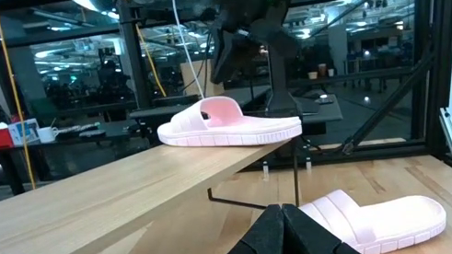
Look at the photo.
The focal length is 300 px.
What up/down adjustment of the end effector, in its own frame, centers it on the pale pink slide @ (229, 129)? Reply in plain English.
Shift 1.8 inches down.
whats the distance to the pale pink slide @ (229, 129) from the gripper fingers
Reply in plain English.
13.6 inches away.
